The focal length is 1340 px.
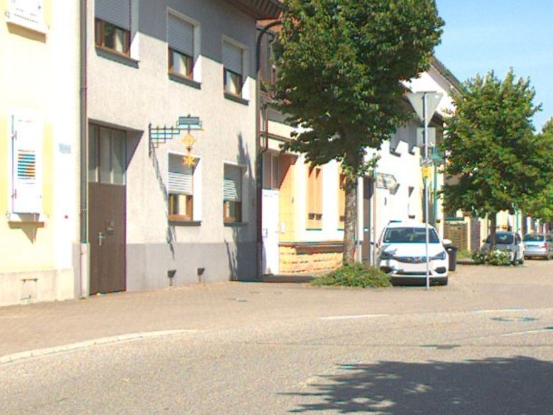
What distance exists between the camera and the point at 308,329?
1895 cm

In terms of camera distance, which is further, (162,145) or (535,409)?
(162,145)

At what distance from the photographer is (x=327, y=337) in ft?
58.1

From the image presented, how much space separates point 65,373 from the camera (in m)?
14.0

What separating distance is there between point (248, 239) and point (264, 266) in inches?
54.8

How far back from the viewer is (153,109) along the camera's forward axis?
2851 cm

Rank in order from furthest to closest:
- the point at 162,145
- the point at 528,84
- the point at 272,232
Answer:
the point at 528,84, the point at 272,232, the point at 162,145

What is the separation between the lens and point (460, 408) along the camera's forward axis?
1121 centimetres

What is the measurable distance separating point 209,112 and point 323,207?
11.8 meters

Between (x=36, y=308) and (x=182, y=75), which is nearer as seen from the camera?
(x=36, y=308)

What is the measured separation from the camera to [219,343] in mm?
17054

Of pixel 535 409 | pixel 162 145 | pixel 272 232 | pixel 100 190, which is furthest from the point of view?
pixel 272 232

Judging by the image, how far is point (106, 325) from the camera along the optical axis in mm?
19516

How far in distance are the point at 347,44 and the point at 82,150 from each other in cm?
767

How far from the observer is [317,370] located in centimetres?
1408

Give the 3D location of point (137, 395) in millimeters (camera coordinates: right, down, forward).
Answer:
(-1237, 1611, 12233)

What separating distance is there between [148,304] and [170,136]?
6567 millimetres

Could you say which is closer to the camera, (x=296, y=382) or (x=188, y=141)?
(x=296, y=382)

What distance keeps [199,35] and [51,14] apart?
792cm

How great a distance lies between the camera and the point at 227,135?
110 ft

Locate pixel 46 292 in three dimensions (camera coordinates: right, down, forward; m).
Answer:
(-3.92, 1.39, 23.54)

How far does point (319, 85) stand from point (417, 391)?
1880 cm

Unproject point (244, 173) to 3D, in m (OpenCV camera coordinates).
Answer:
(-0.81, -0.86, 35.57)
